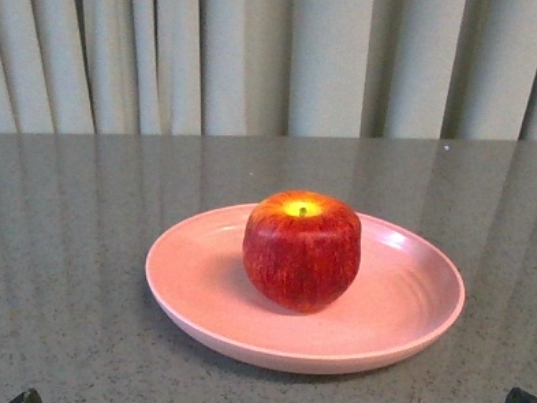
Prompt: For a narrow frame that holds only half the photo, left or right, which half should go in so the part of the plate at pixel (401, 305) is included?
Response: right

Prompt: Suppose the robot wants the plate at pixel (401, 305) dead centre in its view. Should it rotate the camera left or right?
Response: right

